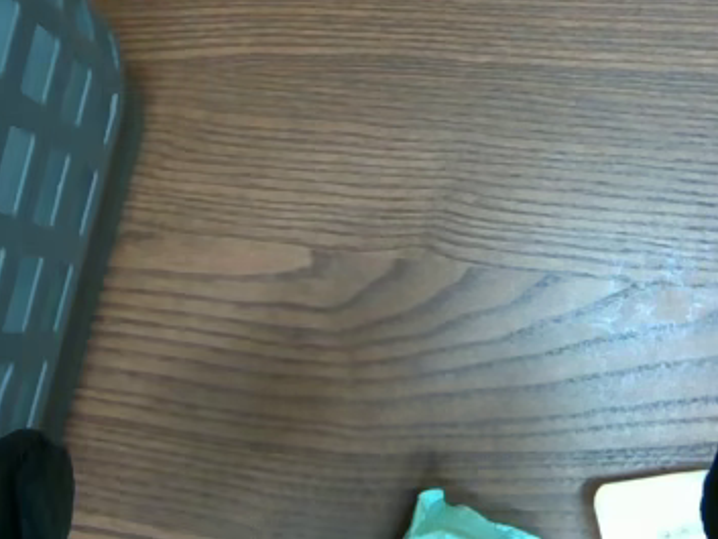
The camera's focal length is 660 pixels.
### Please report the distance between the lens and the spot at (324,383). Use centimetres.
I'd say 27.6 cm.

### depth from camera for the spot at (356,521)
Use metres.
It's roughly 0.267 m from the lens.

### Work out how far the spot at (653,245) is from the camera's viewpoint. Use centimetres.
That's 26.1 cm.

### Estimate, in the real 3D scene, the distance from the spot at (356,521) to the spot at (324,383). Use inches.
They're about 2.2 in apart.

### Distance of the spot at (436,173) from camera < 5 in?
no

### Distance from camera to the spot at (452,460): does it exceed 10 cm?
yes

